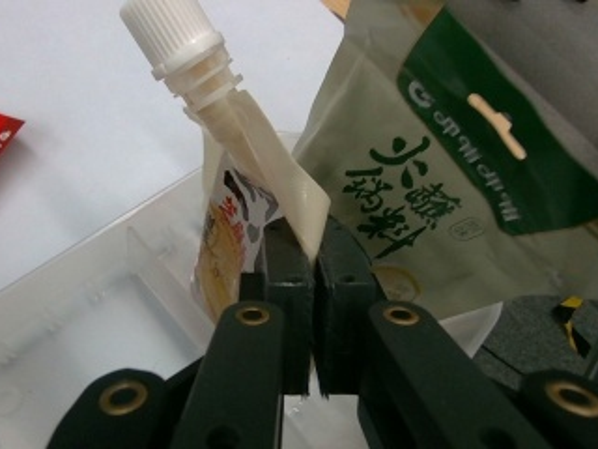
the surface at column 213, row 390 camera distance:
5.3 cm
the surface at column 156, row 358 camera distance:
21.5 cm
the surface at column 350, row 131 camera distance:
18.1 cm
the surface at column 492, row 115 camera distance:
12.3 cm
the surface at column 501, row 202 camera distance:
14.7 cm
